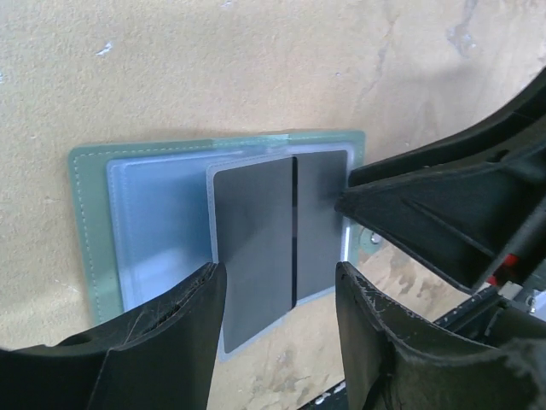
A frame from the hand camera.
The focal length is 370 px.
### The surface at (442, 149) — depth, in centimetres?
18.9 centimetres

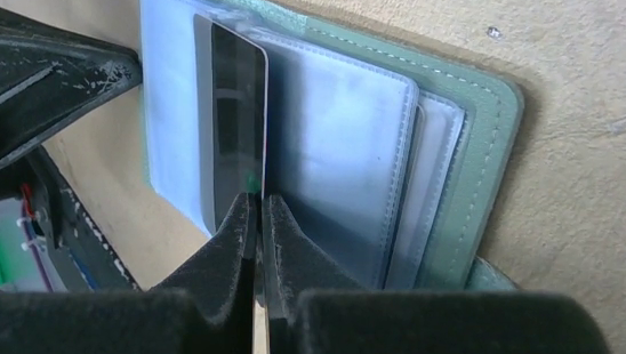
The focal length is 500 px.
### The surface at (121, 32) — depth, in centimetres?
22.5 centimetres

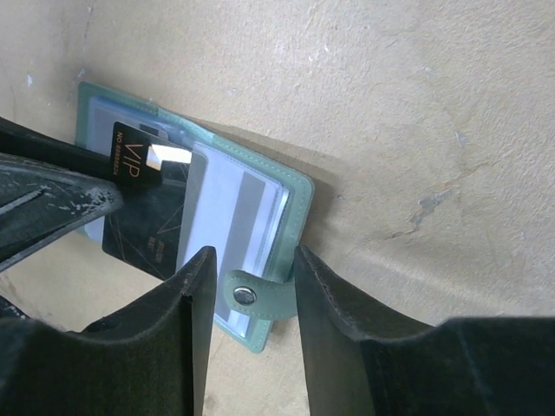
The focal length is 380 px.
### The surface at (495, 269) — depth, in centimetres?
15.0 centimetres

